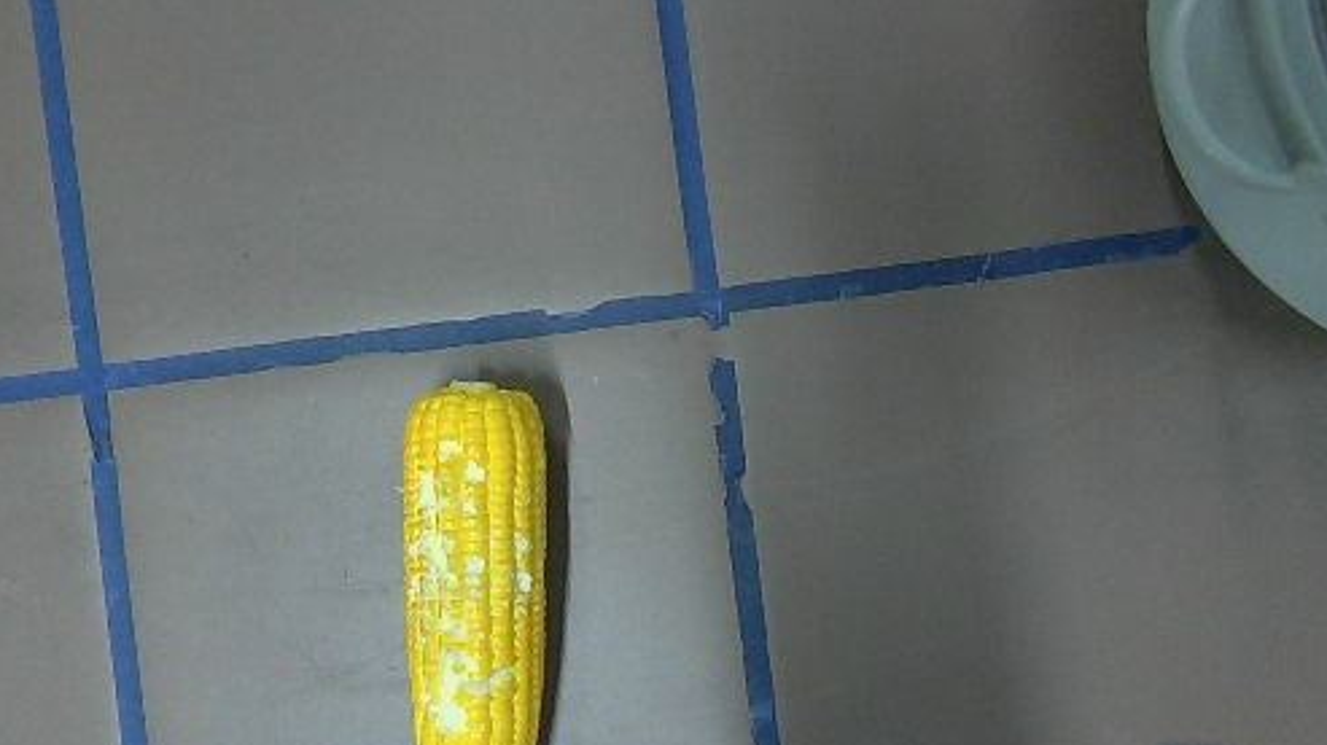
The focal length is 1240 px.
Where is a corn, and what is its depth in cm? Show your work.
Position in the image: (475, 434)
Opposite edges: (407, 640), (542, 640)
Apparent span = 542 - 407 = 135 px
Actual span ≈ 4.7 cm
Depth = focal length × actual span / apparent span = 1240 × 4.7 / 135 = 43.2 cm
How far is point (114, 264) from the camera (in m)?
0.479
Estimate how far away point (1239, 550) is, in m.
0.463
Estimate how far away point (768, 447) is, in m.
0.470
